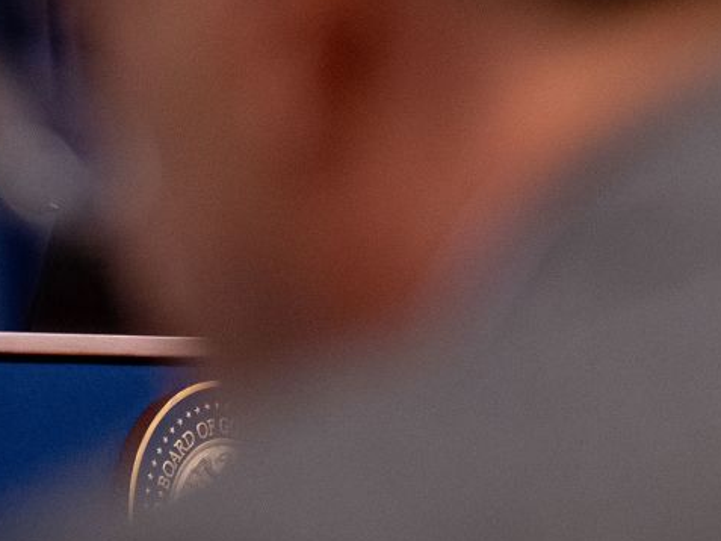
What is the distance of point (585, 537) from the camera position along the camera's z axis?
0.79 meters

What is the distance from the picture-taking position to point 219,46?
105cm

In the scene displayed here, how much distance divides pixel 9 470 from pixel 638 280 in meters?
3.33

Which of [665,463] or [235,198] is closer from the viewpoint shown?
[665,463]

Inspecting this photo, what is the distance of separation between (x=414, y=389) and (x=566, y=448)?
66 mm

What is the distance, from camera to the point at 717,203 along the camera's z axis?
0.92 metres

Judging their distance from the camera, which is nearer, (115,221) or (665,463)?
(665,463)

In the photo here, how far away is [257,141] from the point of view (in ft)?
3.43

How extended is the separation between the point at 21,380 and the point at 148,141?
3.17m

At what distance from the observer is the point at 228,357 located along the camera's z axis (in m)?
1.09

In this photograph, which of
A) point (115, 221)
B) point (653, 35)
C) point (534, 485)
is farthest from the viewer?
point (115, 221)

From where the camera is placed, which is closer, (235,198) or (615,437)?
(615,437)

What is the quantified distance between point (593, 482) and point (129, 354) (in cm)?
364

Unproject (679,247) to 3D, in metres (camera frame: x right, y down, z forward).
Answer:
(0.06, 0.00, 0.90)

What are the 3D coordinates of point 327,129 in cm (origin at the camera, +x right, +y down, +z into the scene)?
(-1, -3, 102)

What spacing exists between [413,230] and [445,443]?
0.17 metres

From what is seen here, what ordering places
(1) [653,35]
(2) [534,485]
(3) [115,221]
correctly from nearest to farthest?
(2) [534,485], (1) [653,35], (3) [115,221]

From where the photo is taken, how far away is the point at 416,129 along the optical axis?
3.24 feet

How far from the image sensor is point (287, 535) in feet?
2.61

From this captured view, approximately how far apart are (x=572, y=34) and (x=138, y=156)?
0.20 metres

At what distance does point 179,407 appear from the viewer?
4406 mm

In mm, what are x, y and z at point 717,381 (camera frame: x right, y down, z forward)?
(67, 21, 840)

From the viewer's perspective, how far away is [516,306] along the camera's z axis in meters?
0.90
